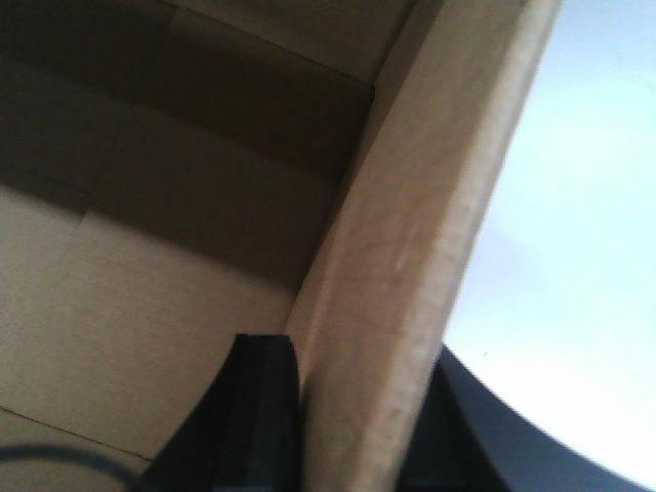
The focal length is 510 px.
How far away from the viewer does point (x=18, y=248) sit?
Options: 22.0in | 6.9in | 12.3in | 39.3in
12.3in
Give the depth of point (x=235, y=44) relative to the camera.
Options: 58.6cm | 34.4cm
34.4cm
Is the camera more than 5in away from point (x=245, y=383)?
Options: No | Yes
No
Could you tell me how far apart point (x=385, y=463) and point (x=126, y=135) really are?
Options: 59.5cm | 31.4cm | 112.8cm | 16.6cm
31.4cm
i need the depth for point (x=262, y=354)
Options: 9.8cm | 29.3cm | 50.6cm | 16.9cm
9.8cm
